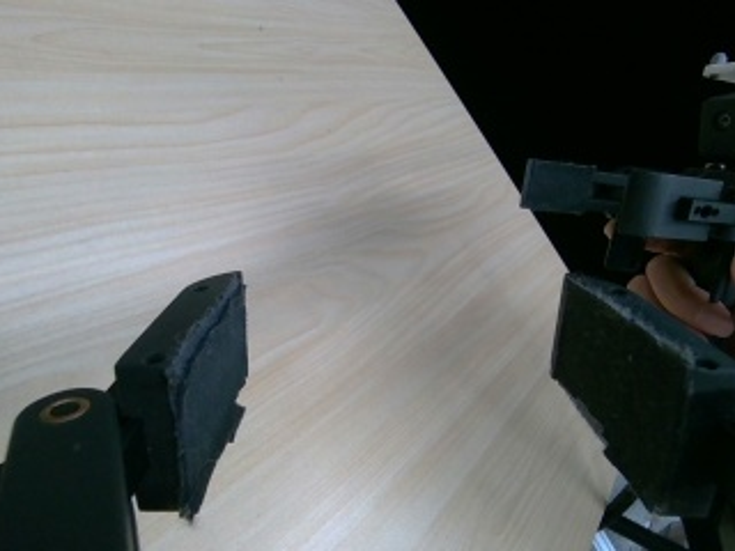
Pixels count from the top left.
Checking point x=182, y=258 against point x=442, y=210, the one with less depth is point x=182, y=258.
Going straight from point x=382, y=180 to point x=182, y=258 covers 7.2 inches.
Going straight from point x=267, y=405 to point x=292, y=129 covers 7.5 inches.
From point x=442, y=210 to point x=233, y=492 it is 11.1 inches.
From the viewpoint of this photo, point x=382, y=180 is 15.0 inches away.
